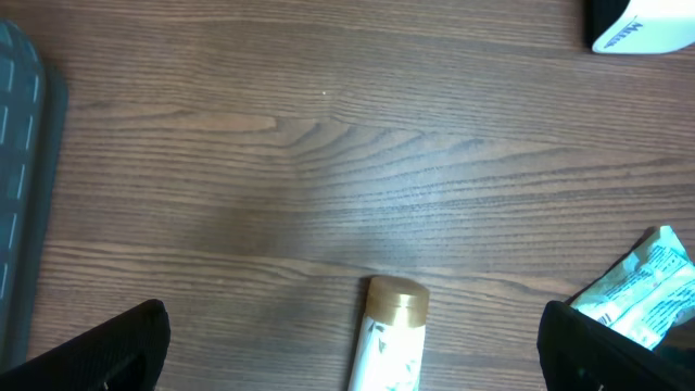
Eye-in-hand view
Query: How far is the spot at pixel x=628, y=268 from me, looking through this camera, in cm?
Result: Roughly 31.3 cm.
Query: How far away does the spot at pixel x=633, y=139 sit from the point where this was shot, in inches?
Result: It's 12.7 in away.
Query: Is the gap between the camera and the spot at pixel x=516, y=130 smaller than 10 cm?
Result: Nope
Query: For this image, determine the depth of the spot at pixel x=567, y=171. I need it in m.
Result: It's 0.318 m away.
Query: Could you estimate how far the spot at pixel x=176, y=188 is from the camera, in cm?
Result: About 30.4 cm from the camera.
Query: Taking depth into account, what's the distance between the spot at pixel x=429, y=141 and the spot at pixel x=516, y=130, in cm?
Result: It comes to 8.1 cm.
